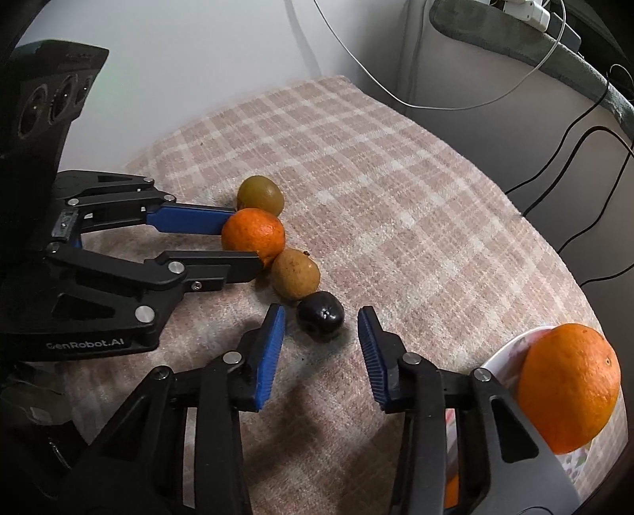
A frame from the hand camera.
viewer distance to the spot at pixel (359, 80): 34.3 centimetres
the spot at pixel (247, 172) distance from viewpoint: 19.3 centimetres
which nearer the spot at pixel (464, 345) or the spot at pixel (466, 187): the spot at pixel (464, 345)
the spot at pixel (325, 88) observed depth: 27.8 centimetres
